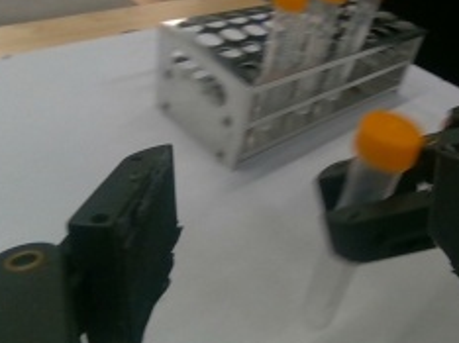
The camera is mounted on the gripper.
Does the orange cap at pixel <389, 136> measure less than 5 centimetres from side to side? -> yep
